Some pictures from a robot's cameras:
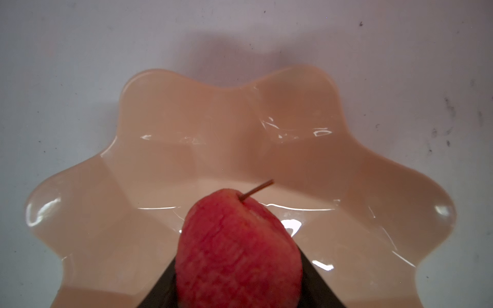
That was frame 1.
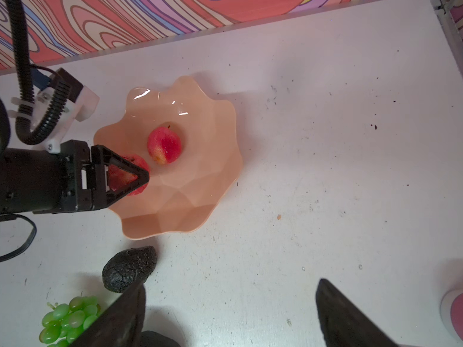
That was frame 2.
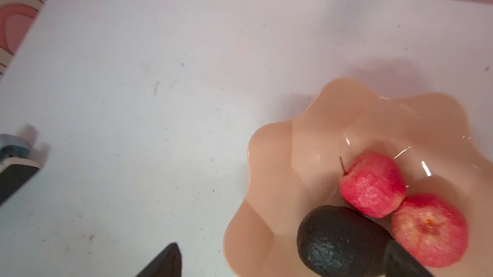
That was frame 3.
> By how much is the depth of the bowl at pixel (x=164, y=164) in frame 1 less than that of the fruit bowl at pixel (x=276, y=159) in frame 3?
11 centimetres
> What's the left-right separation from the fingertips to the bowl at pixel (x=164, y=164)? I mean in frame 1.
5 centimetres to the left
